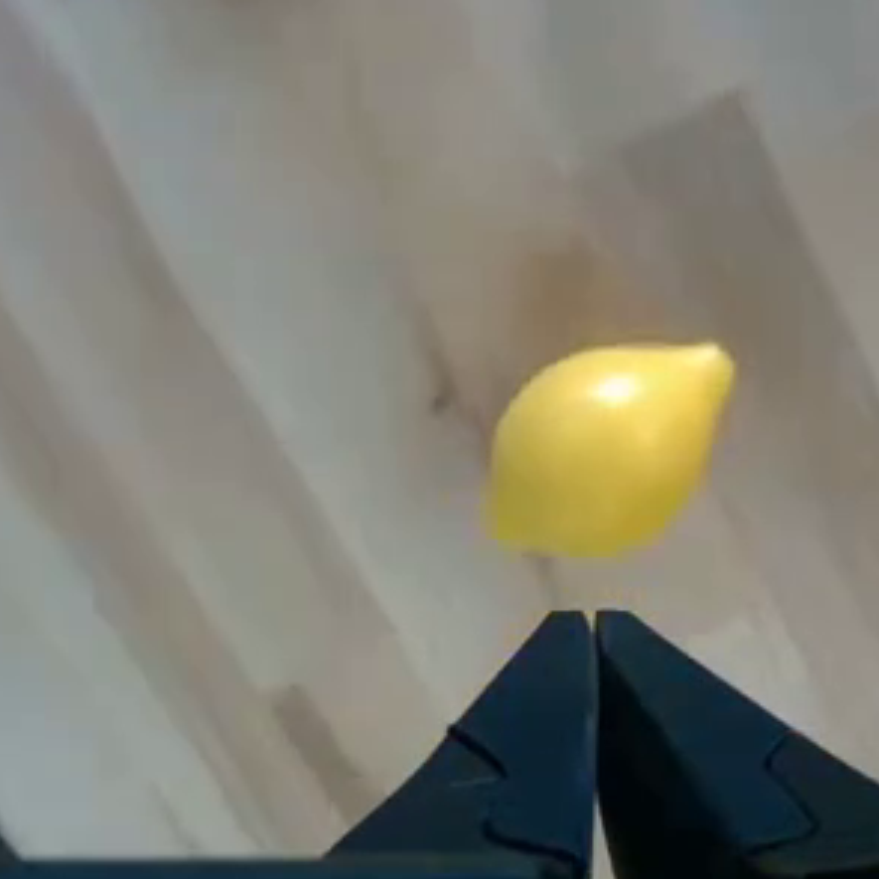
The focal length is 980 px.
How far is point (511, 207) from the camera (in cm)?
22.3
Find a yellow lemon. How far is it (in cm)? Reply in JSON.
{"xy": [603, 448], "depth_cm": 20.0}
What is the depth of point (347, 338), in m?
0.235
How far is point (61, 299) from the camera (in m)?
0.239
